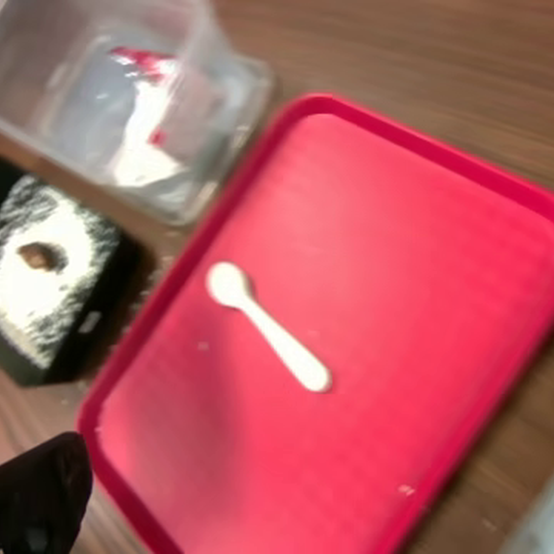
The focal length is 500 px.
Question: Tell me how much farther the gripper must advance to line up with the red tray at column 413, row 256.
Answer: 0.296 metres

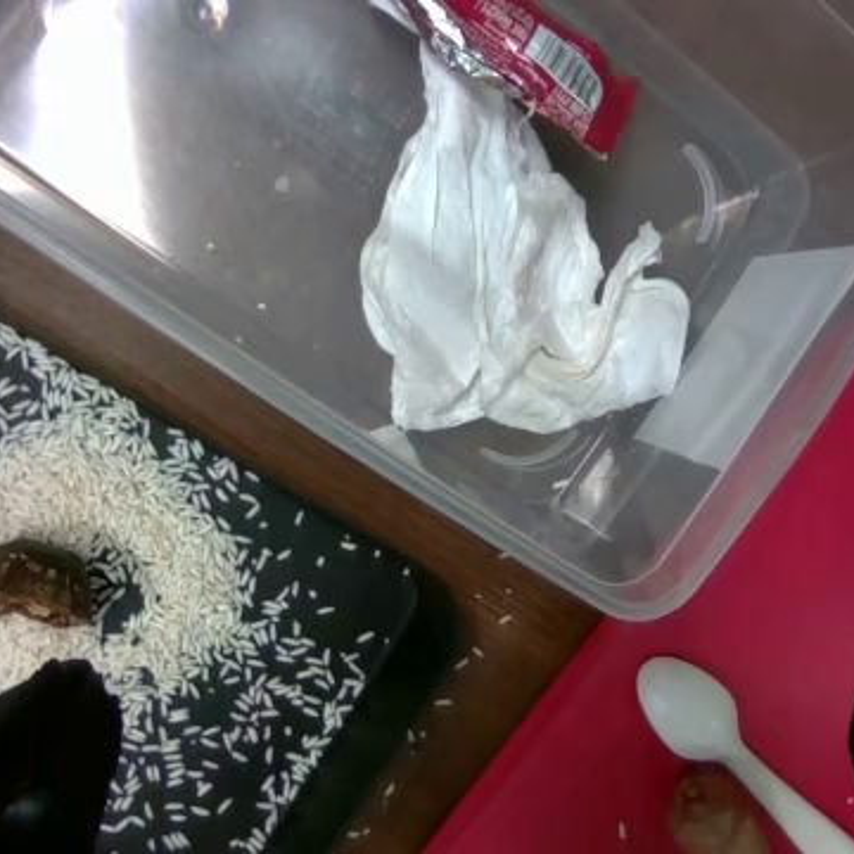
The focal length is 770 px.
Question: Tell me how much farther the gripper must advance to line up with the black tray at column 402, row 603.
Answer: 0.166 metres

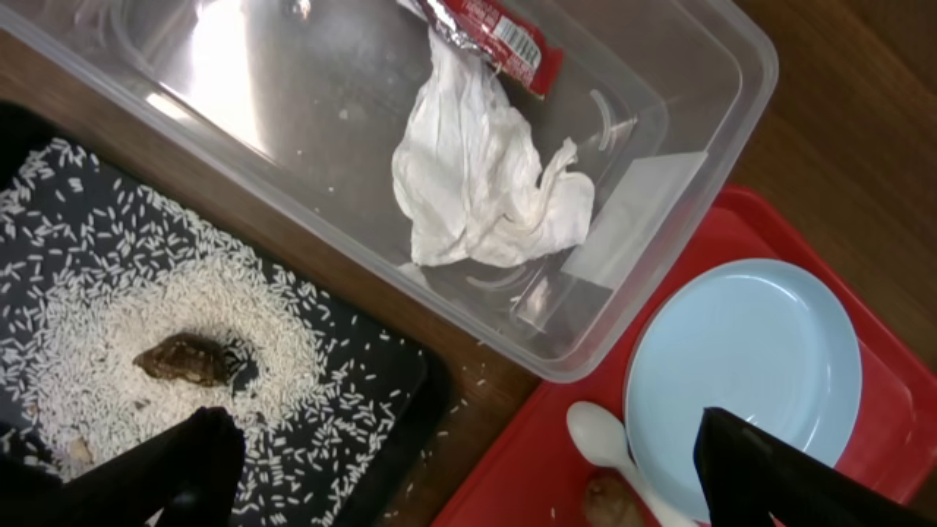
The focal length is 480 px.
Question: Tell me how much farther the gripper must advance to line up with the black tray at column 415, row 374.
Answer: 0.166 metres

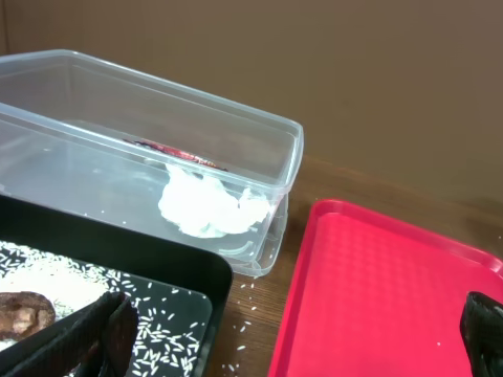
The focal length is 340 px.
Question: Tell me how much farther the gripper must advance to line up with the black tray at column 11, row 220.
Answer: 0.165 metres

